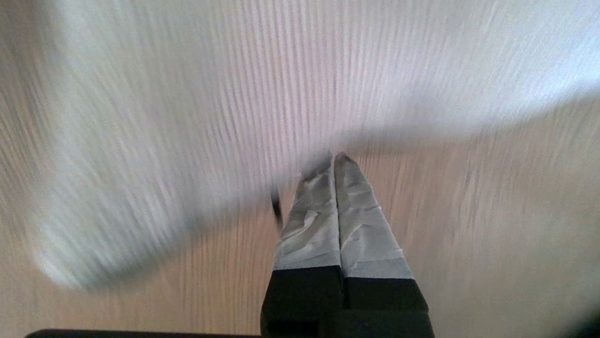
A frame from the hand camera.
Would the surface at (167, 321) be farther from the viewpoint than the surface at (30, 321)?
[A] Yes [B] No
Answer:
A
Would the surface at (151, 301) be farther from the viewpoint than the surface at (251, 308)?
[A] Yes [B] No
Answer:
B
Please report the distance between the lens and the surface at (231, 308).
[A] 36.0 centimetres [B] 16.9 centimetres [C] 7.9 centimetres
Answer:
A
